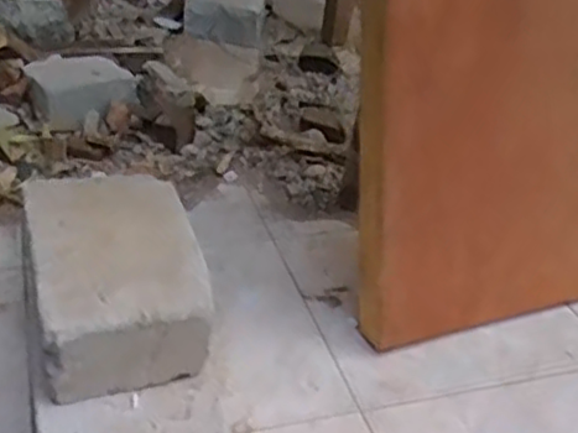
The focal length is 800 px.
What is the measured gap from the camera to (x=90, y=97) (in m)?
1.655

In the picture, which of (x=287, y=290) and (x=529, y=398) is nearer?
(x=529, y=398)

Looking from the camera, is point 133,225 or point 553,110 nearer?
point 133,225

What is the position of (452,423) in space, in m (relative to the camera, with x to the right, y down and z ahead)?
(0.212, 0.269, 1.035)

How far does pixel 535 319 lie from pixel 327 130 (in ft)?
2.091

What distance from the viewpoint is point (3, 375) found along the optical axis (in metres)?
1.086

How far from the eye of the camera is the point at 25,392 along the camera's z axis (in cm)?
106.5

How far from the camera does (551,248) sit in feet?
4.063

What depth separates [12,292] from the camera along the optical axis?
1.223 m

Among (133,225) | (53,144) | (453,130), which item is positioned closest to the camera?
(133,225)

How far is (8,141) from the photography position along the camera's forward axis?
1.536m

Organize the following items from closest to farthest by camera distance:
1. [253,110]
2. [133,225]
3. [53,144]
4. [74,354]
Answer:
[74,354]
[133,225]
[53,144]
[253,110]

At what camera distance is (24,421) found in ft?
3.355

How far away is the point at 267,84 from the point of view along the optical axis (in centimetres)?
195.5

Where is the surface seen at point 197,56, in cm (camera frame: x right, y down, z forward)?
(-24.4, -42.6, 212.2)

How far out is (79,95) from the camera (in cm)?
164.8

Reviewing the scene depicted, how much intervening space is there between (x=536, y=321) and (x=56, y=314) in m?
0.735

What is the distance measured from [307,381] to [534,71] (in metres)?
0.529

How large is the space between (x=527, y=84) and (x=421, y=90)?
15.8 cm

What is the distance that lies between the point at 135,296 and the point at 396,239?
1.341ft

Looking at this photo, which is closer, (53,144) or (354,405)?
(354,405)

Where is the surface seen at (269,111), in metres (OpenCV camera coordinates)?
(-0.045, -0.235, 1.792)

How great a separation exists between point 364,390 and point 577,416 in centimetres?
28.2
